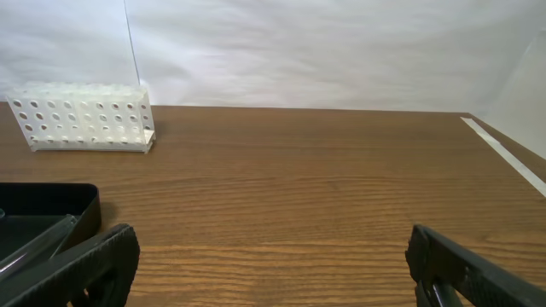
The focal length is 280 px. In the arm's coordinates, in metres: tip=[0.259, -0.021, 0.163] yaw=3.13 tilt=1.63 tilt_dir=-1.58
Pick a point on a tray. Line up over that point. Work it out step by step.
Tray: pixel (43, 212)
Spot straight below the gripper: below the image
Gap right in the image ≈ -0.266 m
Gap up in the image ≈ 0.151 m
Image right, in the arm's axes = (cos(yaw), sin(yaw)) = (cos(3.13), sin(3.13)) = (-1.000, 0.012)
Image up, in the arm's axes = (-sin(yaw), cos(yaw)) = (-0.012, -1.000)
Move = gap right × image right + gap up × image up = -0.266 × (-1.000, 0.012) + 0.151 × (-0.012, -1.000) = (0.264, -0.154) m
Goal = tip + move = (0.259, -0.021) + (0.264, -0.154) = (0.523, -0.175) m
Length of the move = √(0.264² + (-0.154)²) = 0.306 m
Lined up already (within 0.02 m)? 0.306 ≥ 0.02, so no
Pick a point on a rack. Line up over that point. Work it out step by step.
Rack: pixel (83, 118)
Spot straight below the gripper: below the image
Gap right in the image ≈ -0.299 m
Gap up in the image ≈ 0.296 m
Image right, in the arm's axes = (cos(yaw), sin(yaw)) = (cos(3.13), sin(3.13)) = (-1.000, 0.012)
Image up, in the arm's axes = (-sin(yaw), cos(yaw)) = (-0.012, -1.000)
Move = gap right × image right + gap up × image up = -0.299 × (-1.000, 0.012) + 0.296 × (-0.012, -1.000) = (0.295, -0.300) m
Goal = tip + move = (0.259, -0.021) + (0.295, -0.300) = (0.554, -0.321) m
Length of the move = √(0.295² + (-0.300)²) = 0.421 m
Lined up already (within 0.02 m)? 0.421 ≥ 0.02, so no
